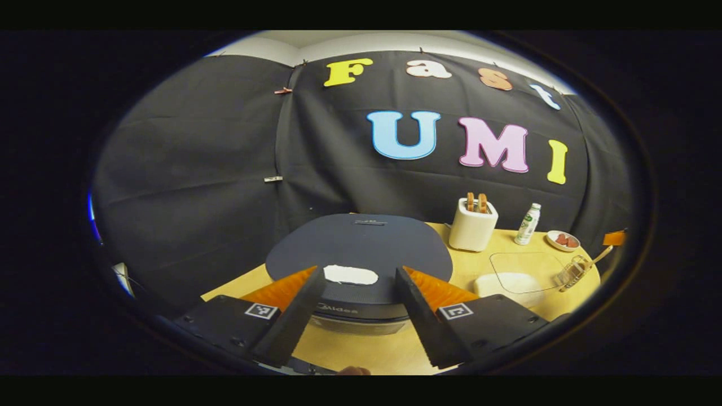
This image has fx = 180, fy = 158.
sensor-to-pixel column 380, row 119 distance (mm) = 804
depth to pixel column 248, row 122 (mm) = 778
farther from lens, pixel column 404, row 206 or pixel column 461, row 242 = pixel column 404, row 206
